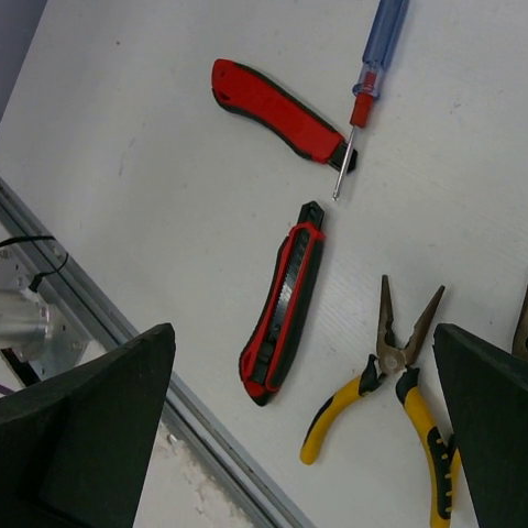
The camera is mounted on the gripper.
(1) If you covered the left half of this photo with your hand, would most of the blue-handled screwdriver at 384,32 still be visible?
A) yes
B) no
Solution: A
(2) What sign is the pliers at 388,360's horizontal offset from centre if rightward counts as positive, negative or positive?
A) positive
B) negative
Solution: A
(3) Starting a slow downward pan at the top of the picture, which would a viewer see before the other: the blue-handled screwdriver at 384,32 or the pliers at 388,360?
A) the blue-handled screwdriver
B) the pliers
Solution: A
